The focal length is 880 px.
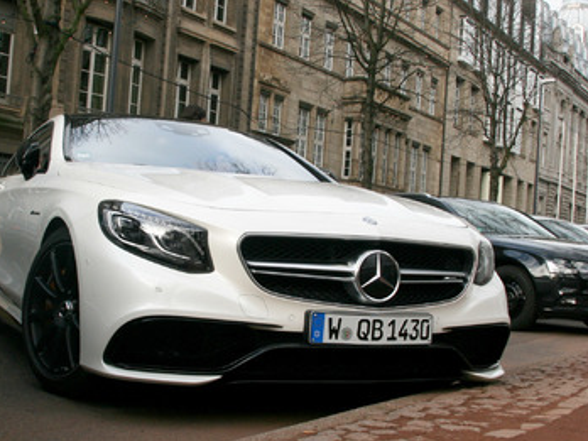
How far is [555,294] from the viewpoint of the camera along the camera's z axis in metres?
9.88

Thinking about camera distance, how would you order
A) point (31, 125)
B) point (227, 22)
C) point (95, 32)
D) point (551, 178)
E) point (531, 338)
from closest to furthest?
point (531, 338), point (31, 125), point (95, 32), point (227, 22), point (551, 178)

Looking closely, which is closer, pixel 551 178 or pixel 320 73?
pixel 320 73

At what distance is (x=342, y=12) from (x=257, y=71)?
22.8 ft

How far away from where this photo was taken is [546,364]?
20.0 ft

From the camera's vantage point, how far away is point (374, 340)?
395 centimetres

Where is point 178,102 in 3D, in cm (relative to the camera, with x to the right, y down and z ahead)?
(-422, -431, 3188)

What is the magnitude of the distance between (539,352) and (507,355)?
0.79 metres

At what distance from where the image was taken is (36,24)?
53.7 ft

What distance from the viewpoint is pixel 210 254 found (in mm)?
3681

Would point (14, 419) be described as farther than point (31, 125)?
No

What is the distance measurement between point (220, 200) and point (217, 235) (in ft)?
0.81

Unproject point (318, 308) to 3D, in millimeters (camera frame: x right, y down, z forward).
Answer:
(105, 380, 3802)

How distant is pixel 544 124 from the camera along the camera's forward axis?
6775 centimetres

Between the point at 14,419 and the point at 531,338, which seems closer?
the point at 14,419

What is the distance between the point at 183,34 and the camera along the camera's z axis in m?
31.5

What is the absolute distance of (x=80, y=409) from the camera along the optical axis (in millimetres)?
4003

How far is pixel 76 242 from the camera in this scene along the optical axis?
12.6 feet

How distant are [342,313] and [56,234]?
1.41 metres

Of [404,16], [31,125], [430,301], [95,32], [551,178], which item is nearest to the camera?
[430,301]

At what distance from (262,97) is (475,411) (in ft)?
105

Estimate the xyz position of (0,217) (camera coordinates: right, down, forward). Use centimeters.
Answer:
(-179, -2, 530)

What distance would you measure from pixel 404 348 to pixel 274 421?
0.69 m
